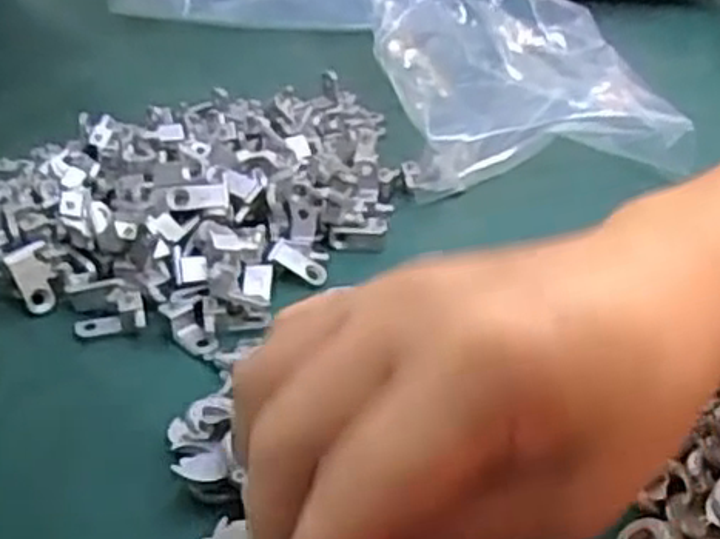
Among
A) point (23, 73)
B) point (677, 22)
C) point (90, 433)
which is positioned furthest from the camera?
point (677, 22)

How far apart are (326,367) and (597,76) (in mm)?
295

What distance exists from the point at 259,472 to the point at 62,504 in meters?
0.105

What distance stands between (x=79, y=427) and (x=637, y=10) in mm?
475

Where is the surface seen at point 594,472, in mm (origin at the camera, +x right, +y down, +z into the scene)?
(51, 43, 198)

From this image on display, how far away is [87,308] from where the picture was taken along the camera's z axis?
0.355m

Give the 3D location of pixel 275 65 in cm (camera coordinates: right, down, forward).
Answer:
(-4.6, -11.7, 55.8)

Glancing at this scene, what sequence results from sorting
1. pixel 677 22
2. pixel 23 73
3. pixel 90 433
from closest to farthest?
pixel 90 433 → pixel 23 73 → pixel 677 22

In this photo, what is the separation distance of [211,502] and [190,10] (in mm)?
363

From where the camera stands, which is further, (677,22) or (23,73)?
(677,22)

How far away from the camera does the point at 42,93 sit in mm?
504

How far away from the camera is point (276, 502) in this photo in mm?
200

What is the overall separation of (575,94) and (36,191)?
23.6 centimetres

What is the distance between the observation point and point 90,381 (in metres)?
0.328

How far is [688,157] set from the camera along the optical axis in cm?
42.9

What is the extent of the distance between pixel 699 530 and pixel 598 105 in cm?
22.1

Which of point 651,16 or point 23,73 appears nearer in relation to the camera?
point 23,73

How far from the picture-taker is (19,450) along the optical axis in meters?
0.301

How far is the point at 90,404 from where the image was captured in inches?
12.50

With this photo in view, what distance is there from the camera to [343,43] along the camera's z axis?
1.873 feet

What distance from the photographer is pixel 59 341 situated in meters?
0.344

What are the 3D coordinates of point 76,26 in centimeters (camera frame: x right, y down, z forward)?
(-15.8, -13.8, 56.8)
